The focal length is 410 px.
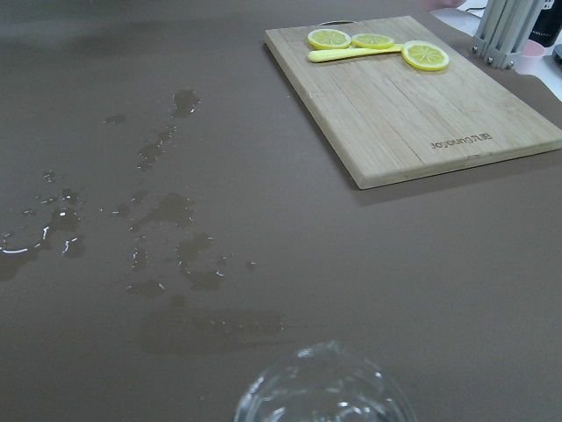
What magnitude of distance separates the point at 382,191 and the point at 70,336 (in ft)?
0.909

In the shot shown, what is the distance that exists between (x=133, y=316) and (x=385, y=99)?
1.128 ft

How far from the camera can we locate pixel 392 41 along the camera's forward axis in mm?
540

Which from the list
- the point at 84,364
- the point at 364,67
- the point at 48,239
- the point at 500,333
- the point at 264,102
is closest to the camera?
the point at 84,364

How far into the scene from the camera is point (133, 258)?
0.316 metres

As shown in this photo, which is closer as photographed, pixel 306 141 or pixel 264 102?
pixel 306 141

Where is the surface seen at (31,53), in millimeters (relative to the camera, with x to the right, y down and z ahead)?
(-338, -211, 544)

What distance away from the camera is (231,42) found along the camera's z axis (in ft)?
1.926

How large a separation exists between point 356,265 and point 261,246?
77mm

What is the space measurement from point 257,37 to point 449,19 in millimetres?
482

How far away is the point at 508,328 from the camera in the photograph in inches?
11.20

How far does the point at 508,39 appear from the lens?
51.4cm

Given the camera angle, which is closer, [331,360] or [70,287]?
[331,360]

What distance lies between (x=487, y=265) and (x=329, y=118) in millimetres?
210

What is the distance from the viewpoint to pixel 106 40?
58.0 cm

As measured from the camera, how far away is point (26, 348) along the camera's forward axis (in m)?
0.262

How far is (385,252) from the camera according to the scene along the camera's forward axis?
0.328 meters

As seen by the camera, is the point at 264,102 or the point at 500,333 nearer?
the point at 500,333

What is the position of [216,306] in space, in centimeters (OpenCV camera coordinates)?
(-4.7, 6.9, 28.9)

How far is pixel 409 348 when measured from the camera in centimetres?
27.2

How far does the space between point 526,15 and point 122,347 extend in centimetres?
56.4

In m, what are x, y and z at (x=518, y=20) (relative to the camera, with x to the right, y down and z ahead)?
(0.290, -0.232, 0.495)

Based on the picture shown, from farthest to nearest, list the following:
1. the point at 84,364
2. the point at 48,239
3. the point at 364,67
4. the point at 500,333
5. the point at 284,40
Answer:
the point at 284,40, the point at 364,67, the point at 48,239, the point at 500,333, the point at 84,364
